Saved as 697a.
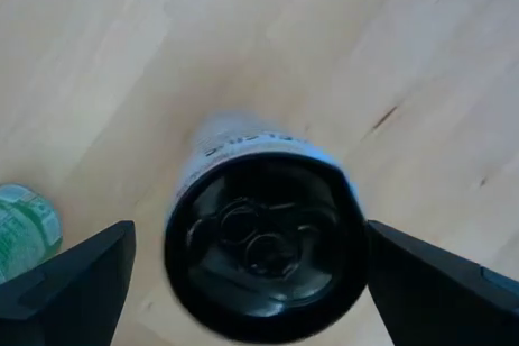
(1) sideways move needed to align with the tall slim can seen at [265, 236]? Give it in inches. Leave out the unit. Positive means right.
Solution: +0.2
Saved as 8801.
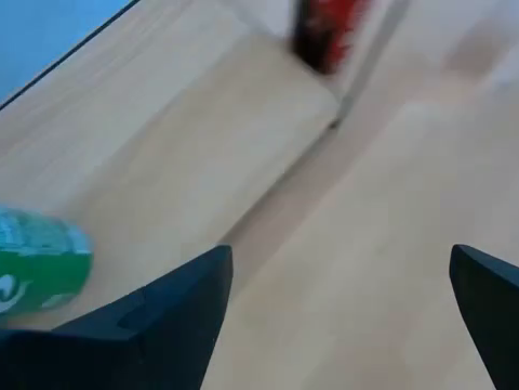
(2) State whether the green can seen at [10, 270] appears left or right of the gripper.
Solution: left
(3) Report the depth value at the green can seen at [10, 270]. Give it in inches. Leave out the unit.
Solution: 6.8
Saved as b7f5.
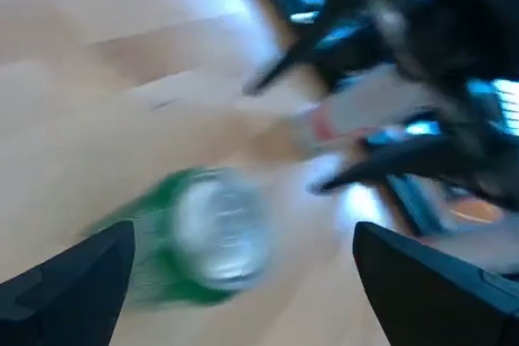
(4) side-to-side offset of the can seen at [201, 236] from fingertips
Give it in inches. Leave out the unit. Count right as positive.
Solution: -0.5
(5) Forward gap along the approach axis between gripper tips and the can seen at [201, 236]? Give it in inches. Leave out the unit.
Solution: 1.5
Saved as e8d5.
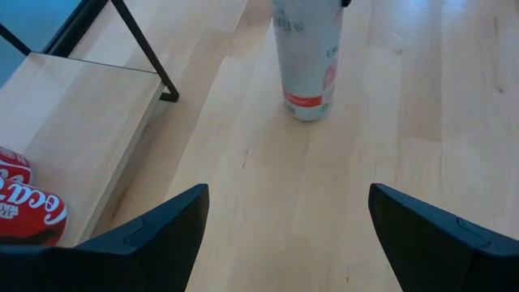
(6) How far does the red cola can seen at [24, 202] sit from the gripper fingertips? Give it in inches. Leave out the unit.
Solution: 8.4
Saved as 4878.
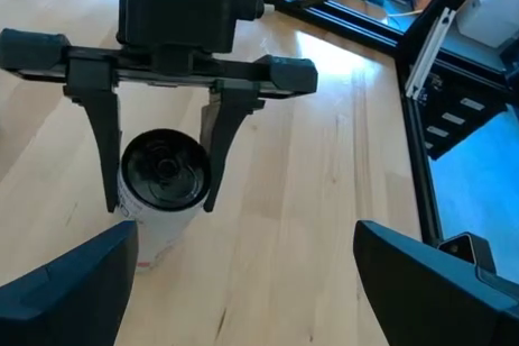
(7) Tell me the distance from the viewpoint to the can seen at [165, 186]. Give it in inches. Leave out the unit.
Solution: 8.5
